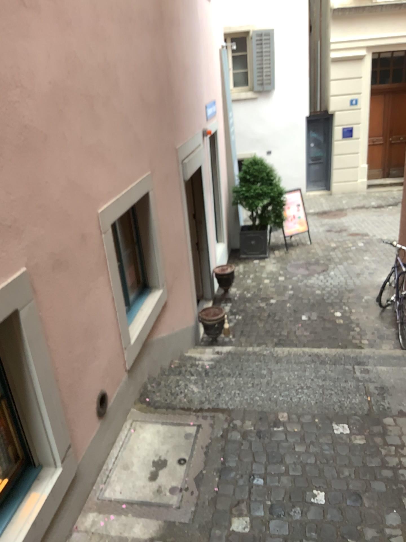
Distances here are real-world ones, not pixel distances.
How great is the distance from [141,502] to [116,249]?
1633 millimetres

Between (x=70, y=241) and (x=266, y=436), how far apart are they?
1.80 m

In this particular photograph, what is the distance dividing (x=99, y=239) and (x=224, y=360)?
6.81ft

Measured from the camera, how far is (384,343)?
4.78 m

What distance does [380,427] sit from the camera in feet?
9.91

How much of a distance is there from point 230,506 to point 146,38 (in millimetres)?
3720

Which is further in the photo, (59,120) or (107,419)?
(107,419)

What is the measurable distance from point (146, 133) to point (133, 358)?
191cm

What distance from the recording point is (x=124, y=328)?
3.36 metres

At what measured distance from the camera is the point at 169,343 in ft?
15.3

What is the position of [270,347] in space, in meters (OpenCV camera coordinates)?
(0.74, 0.89, 4.93)

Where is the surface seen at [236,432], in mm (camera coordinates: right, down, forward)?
(237, 1136, 3100)

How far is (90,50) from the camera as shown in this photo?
284 centimetres

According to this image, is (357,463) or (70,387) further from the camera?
(357,463)

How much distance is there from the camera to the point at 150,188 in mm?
3918

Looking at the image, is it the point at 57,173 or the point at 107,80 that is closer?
the point at 57,173

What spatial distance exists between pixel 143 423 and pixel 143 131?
7.70 feet

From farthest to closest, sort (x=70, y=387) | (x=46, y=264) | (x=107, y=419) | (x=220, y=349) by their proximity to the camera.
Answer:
(x=220, y=349), (x=107, y=419), (x=70, y=387), (x=46, y=264)

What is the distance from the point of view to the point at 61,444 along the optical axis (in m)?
2.37

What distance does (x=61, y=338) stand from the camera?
242 centimetres

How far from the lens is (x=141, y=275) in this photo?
12.9ft

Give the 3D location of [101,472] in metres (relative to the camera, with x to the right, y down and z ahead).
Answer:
(-0.63, 1.30, 2.86)

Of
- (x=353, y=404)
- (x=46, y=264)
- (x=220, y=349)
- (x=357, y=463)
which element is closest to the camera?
(x=46, y=264)
